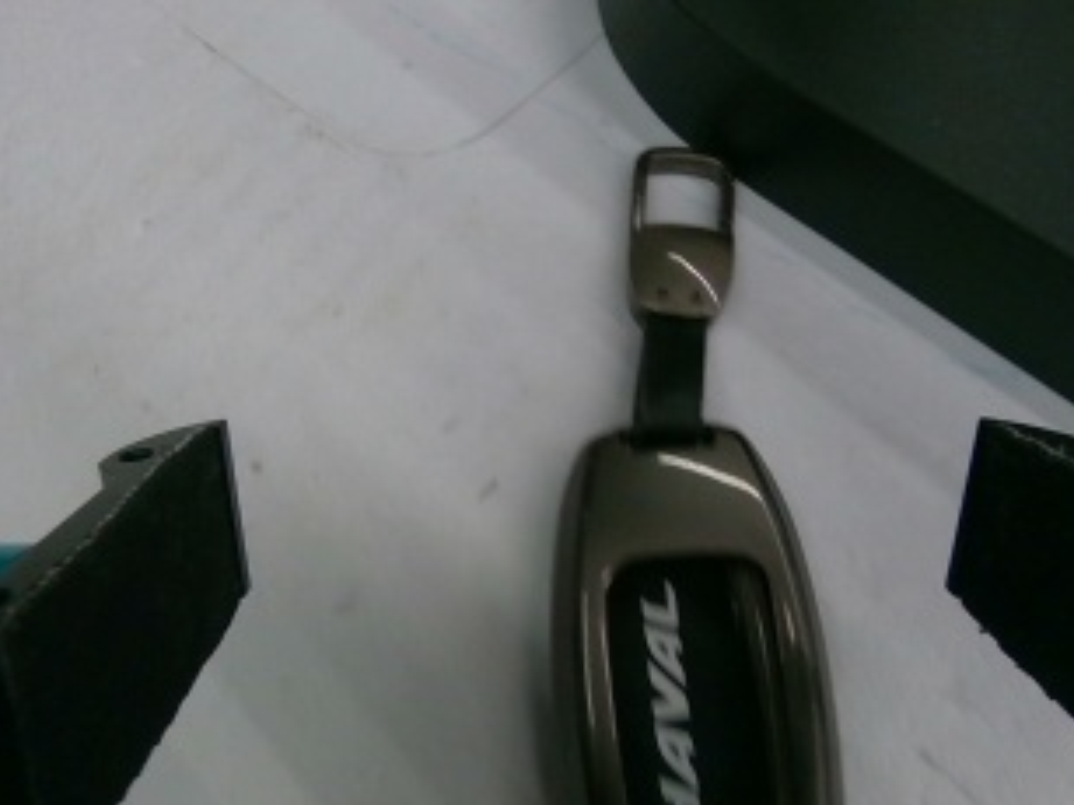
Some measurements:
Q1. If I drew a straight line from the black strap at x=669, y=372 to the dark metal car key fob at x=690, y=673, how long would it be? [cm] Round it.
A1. 5 centimeters

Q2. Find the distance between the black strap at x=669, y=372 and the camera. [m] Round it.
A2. 0.14 meters

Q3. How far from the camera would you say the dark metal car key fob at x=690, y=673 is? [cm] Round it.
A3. 11 centimeters

